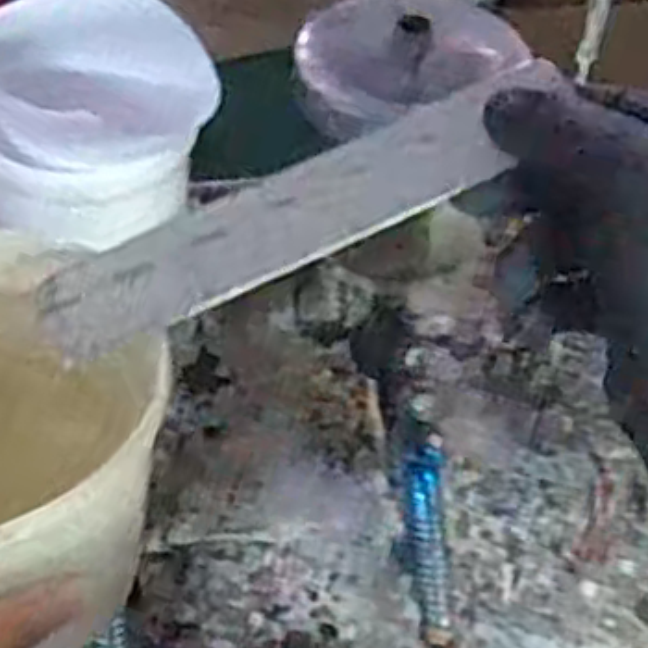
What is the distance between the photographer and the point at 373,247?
0.776 meters

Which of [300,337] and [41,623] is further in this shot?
[300,337]

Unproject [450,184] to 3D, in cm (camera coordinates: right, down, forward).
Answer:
(3.9, -4.3, 35.3)

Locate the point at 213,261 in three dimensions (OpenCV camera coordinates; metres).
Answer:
(-0.033, -0.019, 0.345)

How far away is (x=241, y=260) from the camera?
1.132ft

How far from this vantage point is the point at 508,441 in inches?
29.14

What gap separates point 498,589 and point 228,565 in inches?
6.30

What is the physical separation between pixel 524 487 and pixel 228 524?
186 mm

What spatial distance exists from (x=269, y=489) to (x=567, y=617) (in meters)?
0.192

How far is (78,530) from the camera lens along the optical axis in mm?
342

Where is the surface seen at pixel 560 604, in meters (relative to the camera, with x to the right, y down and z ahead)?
(0.138, 0.164, 0.675)

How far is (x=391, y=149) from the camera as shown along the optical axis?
14.03 inches

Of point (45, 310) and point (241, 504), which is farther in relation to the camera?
point (241, 504)

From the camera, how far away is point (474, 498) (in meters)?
0.717

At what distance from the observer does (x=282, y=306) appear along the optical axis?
782 mm

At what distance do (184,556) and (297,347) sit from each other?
0.173 m

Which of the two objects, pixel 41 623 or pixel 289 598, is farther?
pixel 289 598

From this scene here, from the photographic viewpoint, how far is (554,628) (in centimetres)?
66.7

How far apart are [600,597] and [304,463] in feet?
0.639

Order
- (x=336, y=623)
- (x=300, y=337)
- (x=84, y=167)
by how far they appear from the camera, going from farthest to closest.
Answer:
(x=300, y=337) → (x=336, y=623) → (x=84, y=167)

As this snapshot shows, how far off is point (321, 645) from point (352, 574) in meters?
0.047

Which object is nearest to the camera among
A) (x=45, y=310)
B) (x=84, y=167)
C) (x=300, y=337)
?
(x=45, y=310)

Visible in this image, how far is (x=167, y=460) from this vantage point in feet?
2.360
